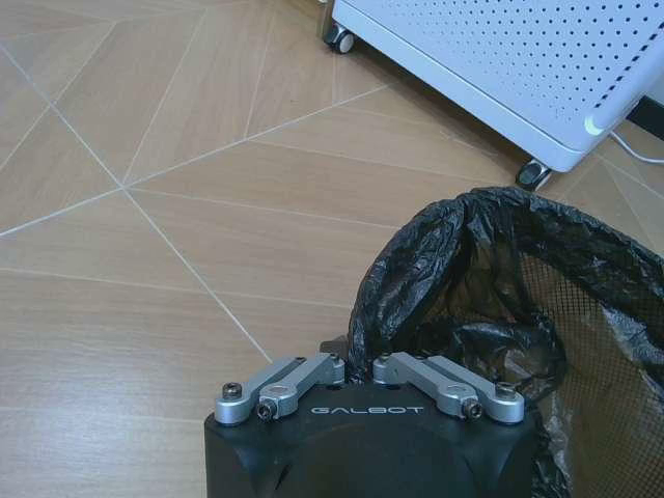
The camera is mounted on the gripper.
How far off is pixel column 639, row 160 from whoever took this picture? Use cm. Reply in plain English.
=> Pixel column 639, row 160 is at a depth of 84.2 cm.
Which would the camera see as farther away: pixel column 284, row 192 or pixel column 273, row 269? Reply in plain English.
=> Of pixel column 284, row 192 and pixel column 273, row 269, the one with the larger depth is pixel column 284, row 192.
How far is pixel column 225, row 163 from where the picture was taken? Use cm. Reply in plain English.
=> From the lens, pixel column 225, row 163 is about 58.8 cm away.
